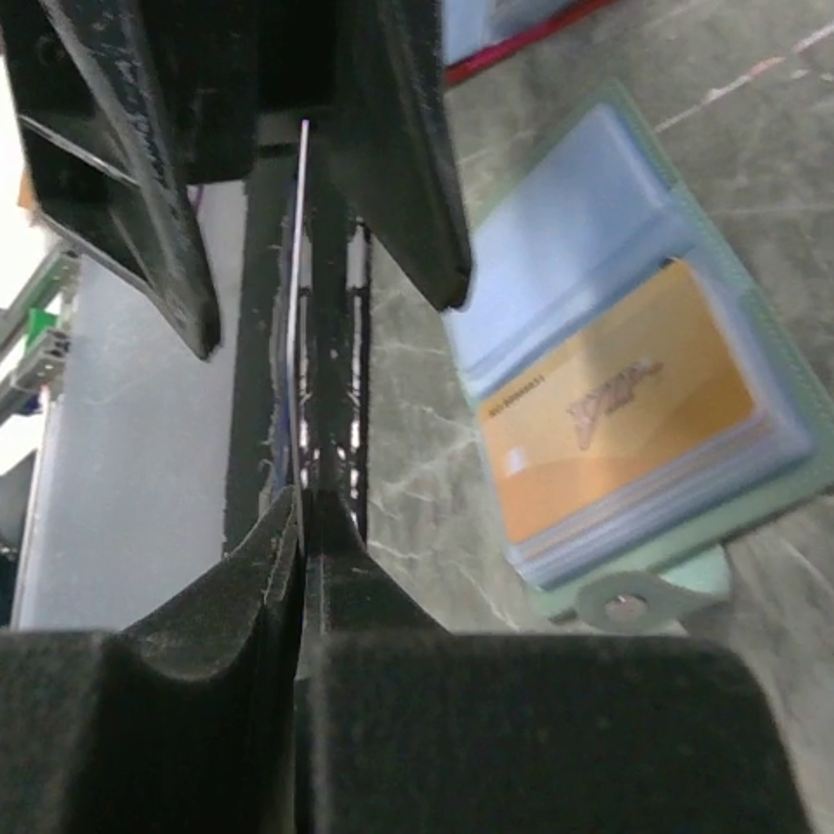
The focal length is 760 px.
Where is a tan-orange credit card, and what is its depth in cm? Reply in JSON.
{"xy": [635, 391], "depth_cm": 21.5}
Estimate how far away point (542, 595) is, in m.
0.245
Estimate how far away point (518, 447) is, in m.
0.247
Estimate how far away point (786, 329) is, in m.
0.200
